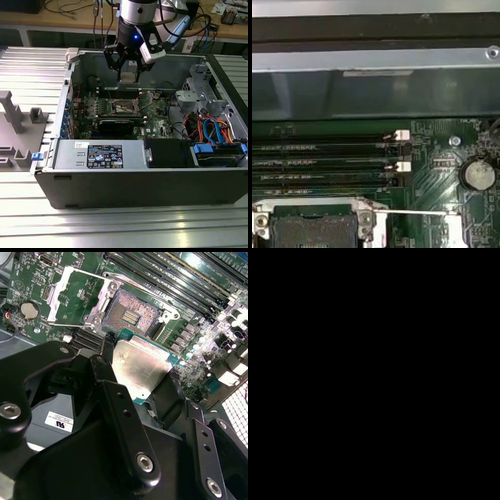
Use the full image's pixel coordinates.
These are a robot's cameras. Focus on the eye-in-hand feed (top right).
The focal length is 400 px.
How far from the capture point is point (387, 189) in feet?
0.919

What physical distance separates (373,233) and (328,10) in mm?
167

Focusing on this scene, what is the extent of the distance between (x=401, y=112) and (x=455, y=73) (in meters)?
0.098

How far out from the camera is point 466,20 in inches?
5.61

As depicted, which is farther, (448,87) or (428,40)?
(448,87)

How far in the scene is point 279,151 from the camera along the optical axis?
0.271 metres

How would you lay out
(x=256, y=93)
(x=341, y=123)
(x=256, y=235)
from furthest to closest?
1. (x=341, y=123)
2. (x=256, y=235)
3. (x=256, y=93)

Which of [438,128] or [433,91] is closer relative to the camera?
[433,91]

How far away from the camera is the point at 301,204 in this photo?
0.268 metres

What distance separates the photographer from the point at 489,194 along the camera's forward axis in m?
0.292

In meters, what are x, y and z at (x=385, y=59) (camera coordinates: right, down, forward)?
(0.003, -0.021, 0.138)

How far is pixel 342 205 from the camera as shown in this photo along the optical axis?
27.2cm

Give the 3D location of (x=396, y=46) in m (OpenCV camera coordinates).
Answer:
(0.006, -0.026, 0.139)

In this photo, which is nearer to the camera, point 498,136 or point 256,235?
point 256,235

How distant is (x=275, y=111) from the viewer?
9.65 inches

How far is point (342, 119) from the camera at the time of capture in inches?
11.04

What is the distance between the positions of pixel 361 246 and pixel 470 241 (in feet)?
0.246

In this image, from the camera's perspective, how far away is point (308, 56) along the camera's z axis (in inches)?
5.23

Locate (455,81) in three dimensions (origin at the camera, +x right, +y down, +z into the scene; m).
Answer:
(0.035, -0.019, 0.193)

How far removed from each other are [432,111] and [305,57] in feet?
0.507

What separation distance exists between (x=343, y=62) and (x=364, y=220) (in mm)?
157

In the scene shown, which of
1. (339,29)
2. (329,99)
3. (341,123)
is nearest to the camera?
(339,29)

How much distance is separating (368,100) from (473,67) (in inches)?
3.62
